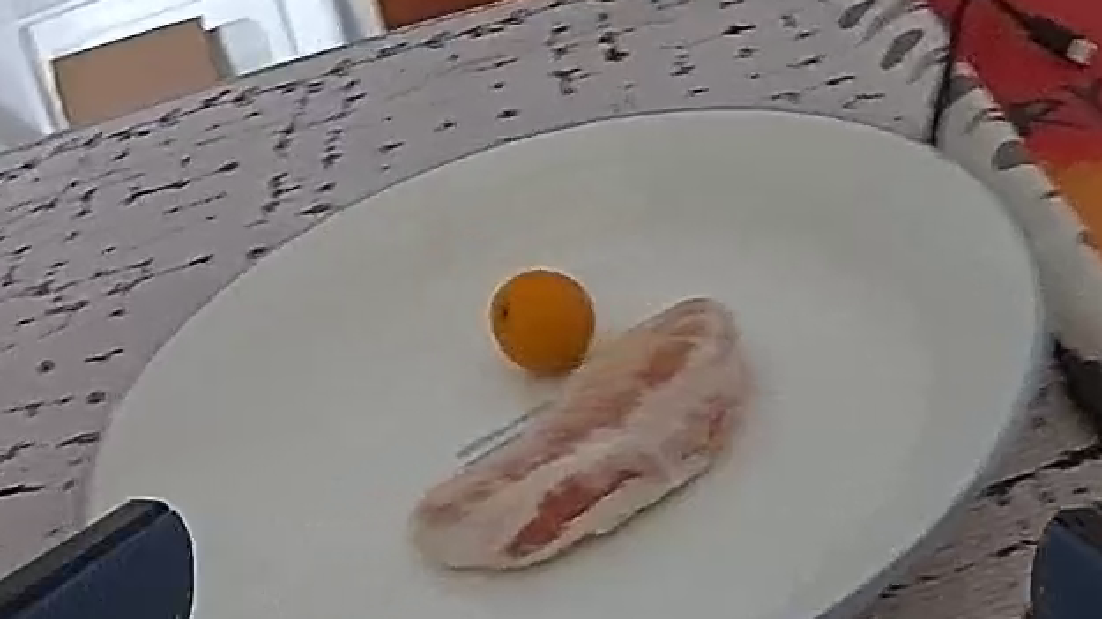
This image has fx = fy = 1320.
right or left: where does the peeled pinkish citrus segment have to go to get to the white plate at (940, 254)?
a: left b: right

b

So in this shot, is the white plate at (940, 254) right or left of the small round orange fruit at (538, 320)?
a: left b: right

b

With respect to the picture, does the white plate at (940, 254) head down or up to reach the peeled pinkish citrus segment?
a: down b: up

a

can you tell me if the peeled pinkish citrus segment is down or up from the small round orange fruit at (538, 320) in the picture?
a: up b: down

b

